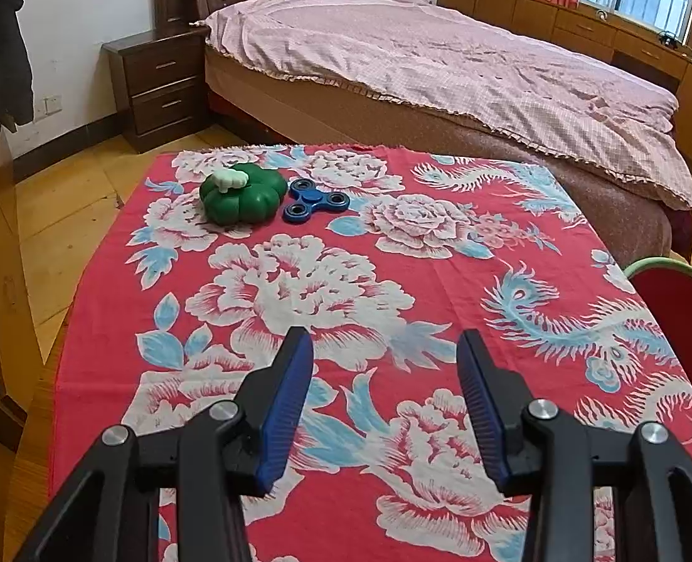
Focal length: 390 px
- which is nearer, the red floral cloth near (382, 300) or the green pumpkin-shaped toy near (239, 196)
- The red floral cloth
- What's the as-the-crow-flies distance from the blue fidget spinner near (316, 201) to the pink cover near (445, 74) in cm?
- Approximately 80.3cm
- Based on this photo, what's the distance between the green pumpkin-shaped toy near (239, 196) and the nightstand near (159, 86) in cm?
- Approximately 148.7cm
- How long would a straight line from the red floral cloth near (382, 300) to the spot at (351, 373) be in cm?
- Approximately 7.5cm
- Can you tell me which is farther away, the blue fidget spinner near (316, 201) or the pink cover near (445, 74)?
- The pink cover
